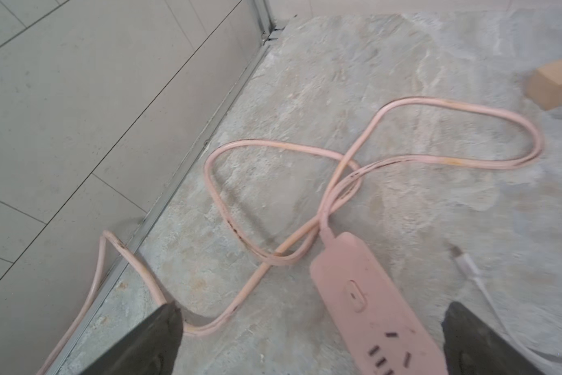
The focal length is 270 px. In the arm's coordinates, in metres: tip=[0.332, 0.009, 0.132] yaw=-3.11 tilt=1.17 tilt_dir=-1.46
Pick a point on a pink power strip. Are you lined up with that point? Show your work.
Pink power strip: pixel (395, 352)
Where the gripper would land if lowered straight down: (347, 355)
Offset right in the picture: about 0.031 m
Offset up in the picture: about -0.001 m
Picture right, in the arm's axes = (cos(yaw), sin(yaw)) = (cos(-3.11), sin(-3.11)) = (-1.000, -0.032)
Picture up, in the arm's axes = (-sin(yaw), cos(yaw)) = (0.032, -1.000)
Move = offset right * picture right + offset up * picture up = 0.031 * (-1.000, -0.032) + (-0.001) * (0.032, -1.000) = (-0.031, 0.000) m
Target = tip + move = (0.332, 0.009) + (-0.031, 0.000) = (0.301, 0.009) m
Length of the move = sqrt((-0.031)^2 + 0.000^2) = 0.031 m
Lined up (within 0.02 m)? 0.031 >= 0.02, so no
